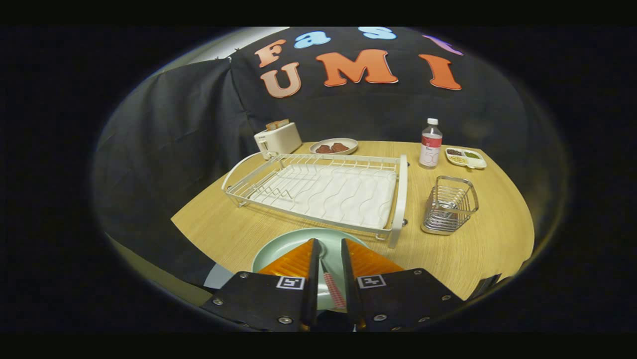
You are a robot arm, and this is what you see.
**What distance separates the plate at [278, 247] from point [299, 183] (cm)? Digits only.**
25.8

**Give the depth of point [450, 181] relative to the camera. Answer in cm. Digits only.**
34.4

**Please tell me the depth of point [245, 195] as seen from the camera. Answer in cm. Digits only.**
48.7

